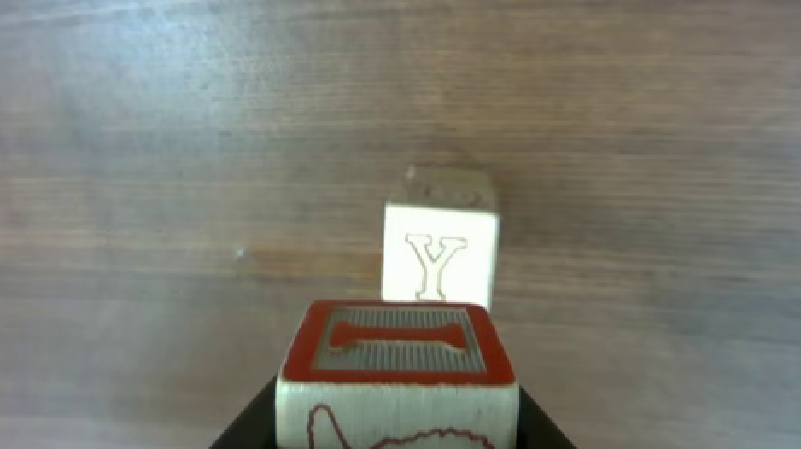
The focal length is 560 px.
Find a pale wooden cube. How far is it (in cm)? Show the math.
Location: (395, 383)
Opposite edges: (275, 403), (518, 403)
Size in the image = 518 − 275 = 243 px
Actual size ≈ 3.2 cm
Depth = focal length × actual size / size in the image = 560 × 3.2 / 243 = 7.4 cm
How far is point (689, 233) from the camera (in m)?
0.204
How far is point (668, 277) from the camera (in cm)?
21.0
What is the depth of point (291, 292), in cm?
23.4
